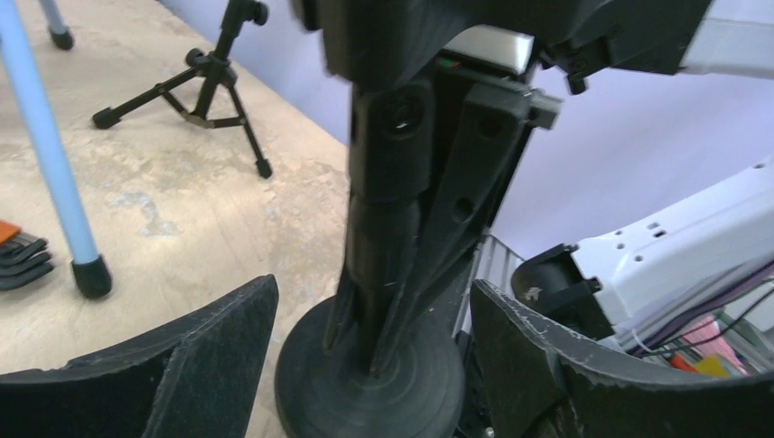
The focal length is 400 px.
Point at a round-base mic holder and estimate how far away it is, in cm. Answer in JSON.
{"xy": [337, 403], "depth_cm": 19.9}
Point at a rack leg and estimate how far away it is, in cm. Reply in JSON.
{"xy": [89, 268], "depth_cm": 24.7}
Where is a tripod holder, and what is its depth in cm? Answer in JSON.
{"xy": [211, 66], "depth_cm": 39.4}
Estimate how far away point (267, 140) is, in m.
0.52
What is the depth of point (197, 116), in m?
0.43
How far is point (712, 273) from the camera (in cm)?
30.8
